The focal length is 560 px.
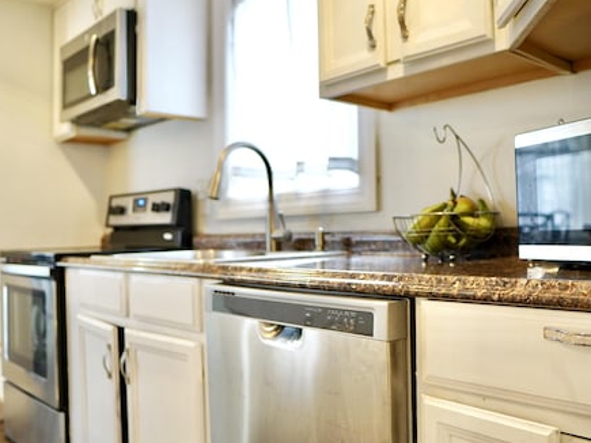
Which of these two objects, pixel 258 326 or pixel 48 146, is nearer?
pixel 258 326

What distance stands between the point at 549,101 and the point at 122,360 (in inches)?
60.6

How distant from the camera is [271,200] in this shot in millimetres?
2140

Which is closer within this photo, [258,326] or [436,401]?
[436,401]

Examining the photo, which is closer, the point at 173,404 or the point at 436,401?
the point at 436,401

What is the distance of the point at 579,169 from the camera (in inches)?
40.1

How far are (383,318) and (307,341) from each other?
0.73 feet

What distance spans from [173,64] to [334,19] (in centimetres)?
111

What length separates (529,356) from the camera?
836mm

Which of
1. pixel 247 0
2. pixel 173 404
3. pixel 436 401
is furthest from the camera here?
pixel 247 0

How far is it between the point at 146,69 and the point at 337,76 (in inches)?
44.9

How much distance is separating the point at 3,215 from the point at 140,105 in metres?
1.28

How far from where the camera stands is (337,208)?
2064mm

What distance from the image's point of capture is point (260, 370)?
51.3 inches

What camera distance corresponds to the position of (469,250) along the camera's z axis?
58.6 inches

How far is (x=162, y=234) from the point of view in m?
2.86

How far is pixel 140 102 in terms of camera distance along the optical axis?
251 centimetres

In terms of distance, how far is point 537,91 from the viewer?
149 centimetres

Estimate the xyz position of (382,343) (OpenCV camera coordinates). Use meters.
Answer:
(0.16, 0.22, 1.02)

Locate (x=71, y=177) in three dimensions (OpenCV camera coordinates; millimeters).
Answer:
(-1351, -268, 3475)

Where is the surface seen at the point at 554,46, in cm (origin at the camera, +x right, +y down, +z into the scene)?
(62, -42, 129)

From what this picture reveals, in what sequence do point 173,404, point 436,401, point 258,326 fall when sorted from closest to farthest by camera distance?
point 436,401, point 258,326, point 173,404

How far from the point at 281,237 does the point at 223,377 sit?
32.0 inches
